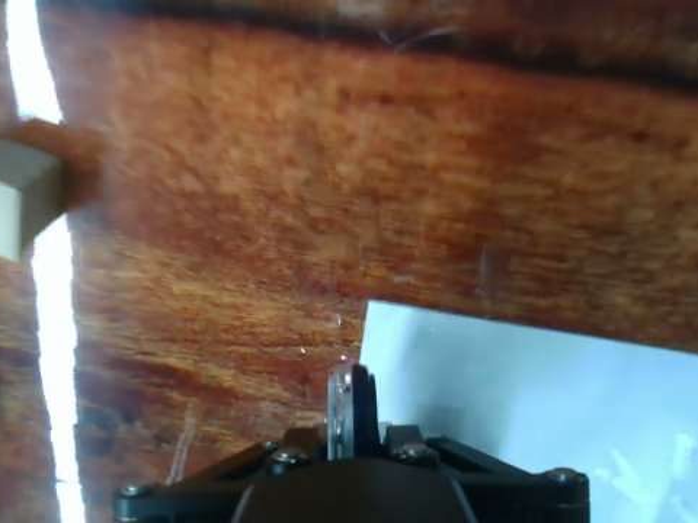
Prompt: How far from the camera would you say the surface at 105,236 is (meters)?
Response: 0.277 m

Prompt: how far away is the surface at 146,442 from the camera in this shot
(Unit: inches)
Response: 13.0 in

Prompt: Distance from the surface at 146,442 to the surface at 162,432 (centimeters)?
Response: 1.2 cm

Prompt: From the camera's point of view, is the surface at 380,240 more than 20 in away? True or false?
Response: false

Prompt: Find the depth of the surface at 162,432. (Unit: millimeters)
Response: 326 mm

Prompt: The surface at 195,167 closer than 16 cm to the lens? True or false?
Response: false

